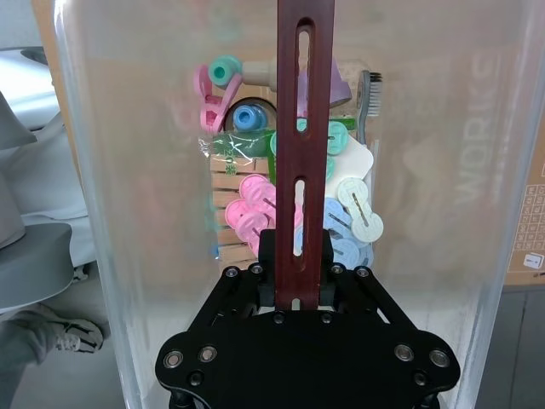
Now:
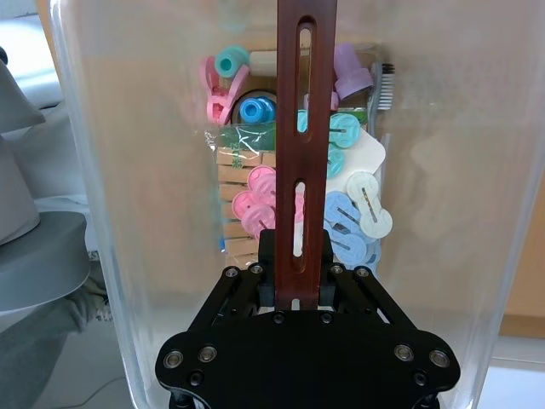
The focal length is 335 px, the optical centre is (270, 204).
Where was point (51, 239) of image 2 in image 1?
[41, 245]
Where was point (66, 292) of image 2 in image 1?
[53, 294]
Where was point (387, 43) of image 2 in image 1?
hidden
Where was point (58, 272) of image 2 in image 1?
[47, 273]
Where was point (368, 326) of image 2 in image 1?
on the gripper
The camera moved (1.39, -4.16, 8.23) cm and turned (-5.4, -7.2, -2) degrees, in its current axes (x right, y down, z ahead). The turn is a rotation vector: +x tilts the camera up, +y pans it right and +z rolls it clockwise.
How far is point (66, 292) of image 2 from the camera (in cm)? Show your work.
In image 1: (53, 294)
Lens distortion: small
Without the rotation = (53, 294) rotated by (5.4, 7.2, 2) degrees = (110, 250)
Parallax in x = 110 - 66 = 44 px
Pixels from centre = 110 - 270 = -160 px
Depth = (focal length * move right - pixels from centre * move ahead) / parallax = (335 * 1.39 - (-160) * 8.23) / 44 = (465.65 - (-1316.8)) / 44 = 1782.45 / 44 = 40.5 cm
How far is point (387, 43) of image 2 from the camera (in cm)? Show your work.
In image 1: hidden, so can't triangulate
Depth by eye ≈ 24.1 cm
